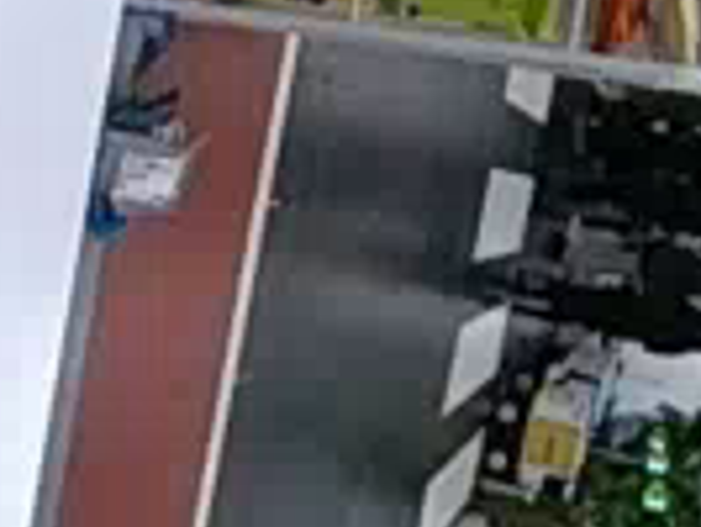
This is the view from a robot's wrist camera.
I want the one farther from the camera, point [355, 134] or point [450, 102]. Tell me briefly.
Point [450, 102] is farther.

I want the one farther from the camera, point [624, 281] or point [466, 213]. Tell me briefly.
Point [624, 281] is farther.

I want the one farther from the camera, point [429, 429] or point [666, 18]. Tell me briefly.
Point [429, 429] is farther.

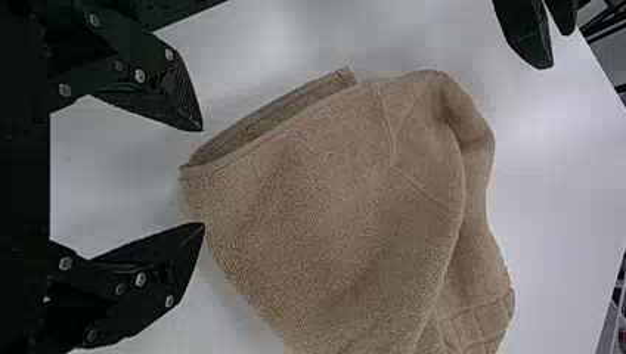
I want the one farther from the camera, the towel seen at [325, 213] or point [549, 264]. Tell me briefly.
Point [549, 264] is farther.

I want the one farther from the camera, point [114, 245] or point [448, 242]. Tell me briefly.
Point [448, 242] is farther.

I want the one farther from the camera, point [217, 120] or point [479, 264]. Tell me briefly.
Point [479, 264] is farther.

